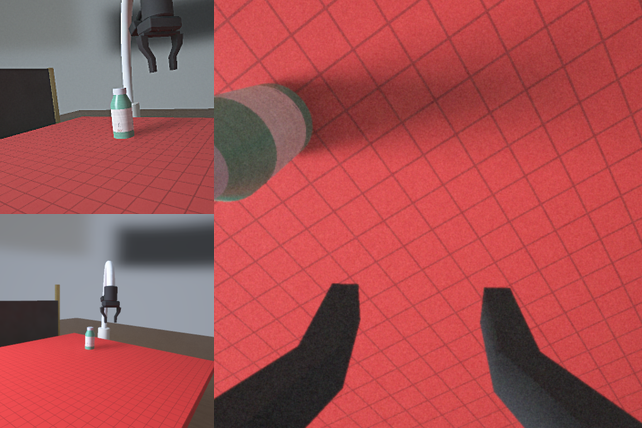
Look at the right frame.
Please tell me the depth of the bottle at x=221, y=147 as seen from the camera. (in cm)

Approx. 14.4 cm.

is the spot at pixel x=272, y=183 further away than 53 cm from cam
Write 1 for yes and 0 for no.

0

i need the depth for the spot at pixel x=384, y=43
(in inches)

Approx. 8.3 in.

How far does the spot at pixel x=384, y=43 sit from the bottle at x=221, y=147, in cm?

Approx. 11.5 cm.

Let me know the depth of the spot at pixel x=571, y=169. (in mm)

Approx. 247 mm.

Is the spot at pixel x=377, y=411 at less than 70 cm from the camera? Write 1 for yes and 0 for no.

1

